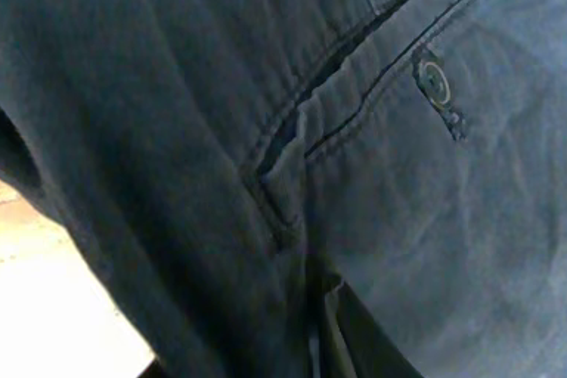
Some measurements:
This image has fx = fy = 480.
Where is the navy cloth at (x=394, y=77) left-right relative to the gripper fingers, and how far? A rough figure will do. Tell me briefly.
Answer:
4 cm to the right, approximately.
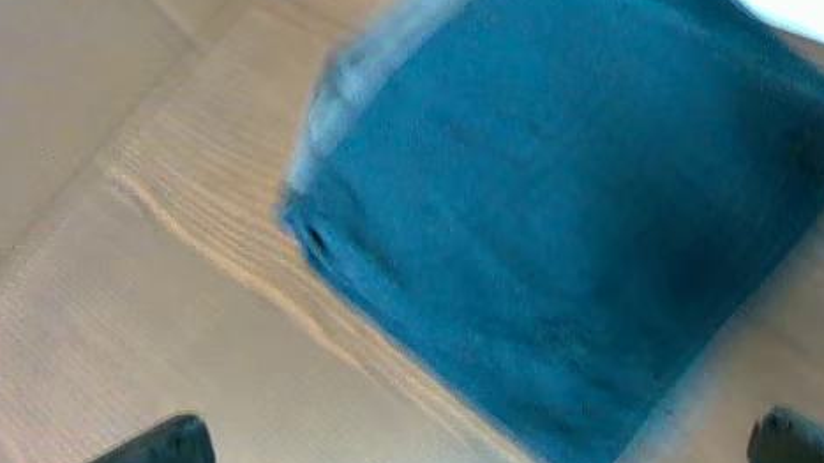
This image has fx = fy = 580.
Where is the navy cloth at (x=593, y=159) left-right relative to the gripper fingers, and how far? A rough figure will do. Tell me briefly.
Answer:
7 cm to the right, approximately.
